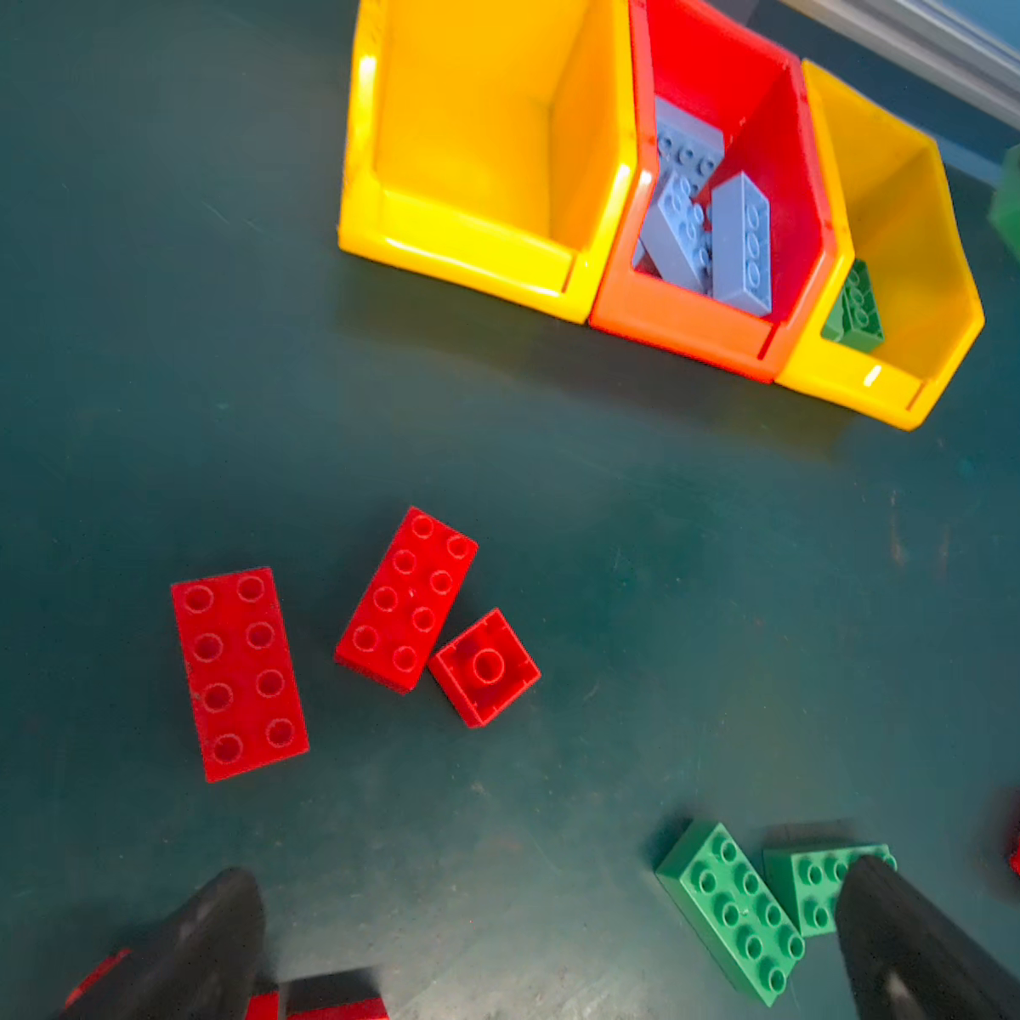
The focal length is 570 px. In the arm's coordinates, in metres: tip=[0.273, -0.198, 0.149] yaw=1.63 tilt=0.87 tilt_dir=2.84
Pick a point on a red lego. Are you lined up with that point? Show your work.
Red lego: at (229, 618)
Spot straight below the gripper: (393, 814)
Error right in the picture: about -0.063 m
Error up in the picture: about 0.062 m
Picture right, in the arm's axes = (cos(yaw), sin(yaw)) = (cos(1.63), sin(1.63)) = (-0.059, 0.998)
Picture up, in the arm's axes = (-sin(yaw), cos(yaw)) = (-0.998, -0.059)
Move = error right * picture right + error up * picture up = -0.063 * (-0.059, 0.998) + 0.062 * (-0.998, -0.059) = (-0.058, -0.067) m
Target = tip + move = (0.273, -0.198) + (-0.058, -0.067) = (0.215, -0.265) m
Distance to move = sqrt((-0.058)^2 + (-0.067)^2) = 0.089 m
Lined up (within 0.02 m)? 0.089 >= 0.02, so no
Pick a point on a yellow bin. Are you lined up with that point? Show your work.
Yellow bin: at (490, 133)
Spot straight below the gripper: (393, 814)
Error right in the picture: about 0.028 m
Error up in the picture: about 0.336 m
Picture right, in the arm's axes = (cos(yaw), sin(yaw)) = (cos(1.63), sin(1.63)) = (-0.059, 0.998)
Picture up, in the arm's axes = (-sin(yaw), cos(yaw)) = (-0.998, -0.059)
Move = error right * picture right + error up * picture up = 0.028 * (-0.059, 0.998) + 0.336 * (-0.998, -0.059) = (-0.337, 0.008) m
Target = tip + move = (0.273, -0.198) + (-0.337, 0.008) = (-0.064, -0.190) m
Distance to move = sqrt((-0.337)^2 + 0.008^2) = 0.337 m
Lined up (within 0.02 m)? 0.337 >= 0.02, so no
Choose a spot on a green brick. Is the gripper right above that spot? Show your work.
Green brick: at (711, 880)
Spot straight below the gripper: (393, 814)
Error right in the picture: about 0.130 m
Error up in the picture: about -0.028 m
Picture right, in the arm's axes = (cos(yaw), sin(yaw)) = (cos(1.63), sin(1.63)) = (-0.059, 0.998)
Picture up, in the arm's axes = (-sin(yaw), cos(yaw)) = (-0.998, -0.059)
Move = error right * picture right + error up * picture up = 0.130 * (-0.059, 0.998) + (-0.028) * (-0.998, -0.059) = (0.020, 0.131) m
Target = tip + move = (0.273, -0.198) + (0.020, 0.131) = (0.293, -0.067) m
Distance to move = sqrt(0.020^2 + 0.131^2) = 0.133 m
Lined up (within 0.02 m)? 0.133 >= 0.02, so no
